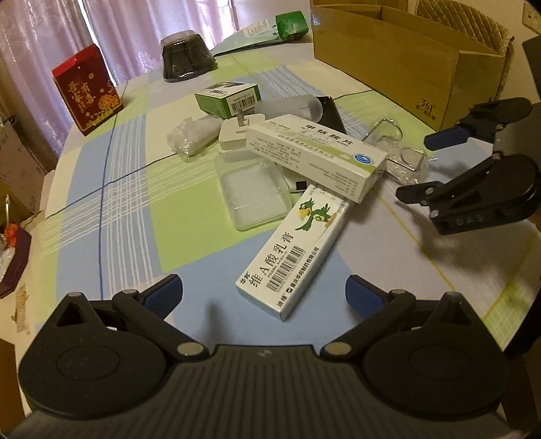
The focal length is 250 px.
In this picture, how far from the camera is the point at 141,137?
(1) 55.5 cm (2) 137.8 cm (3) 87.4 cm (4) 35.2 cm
(4)
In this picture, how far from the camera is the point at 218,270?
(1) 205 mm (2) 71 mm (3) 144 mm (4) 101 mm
(1)
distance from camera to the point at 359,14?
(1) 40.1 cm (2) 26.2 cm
(1)
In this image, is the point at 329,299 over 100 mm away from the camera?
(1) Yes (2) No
(1)
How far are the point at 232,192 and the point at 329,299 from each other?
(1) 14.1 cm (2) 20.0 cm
(1)
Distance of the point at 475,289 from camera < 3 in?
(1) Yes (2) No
(2)
